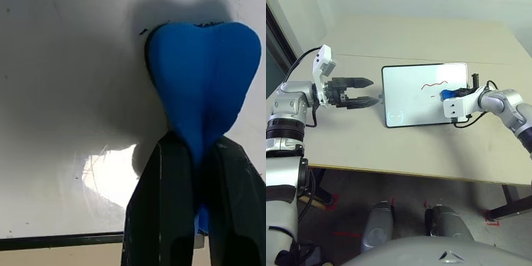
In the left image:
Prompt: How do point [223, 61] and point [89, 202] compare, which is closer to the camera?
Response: Point [223, 61].

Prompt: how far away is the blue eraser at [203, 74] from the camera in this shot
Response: Approximately 10.7 cm.

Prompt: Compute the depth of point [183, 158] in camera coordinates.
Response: Approximately 10.2 cm.

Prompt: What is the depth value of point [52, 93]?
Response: Approximately 11.4 cm.

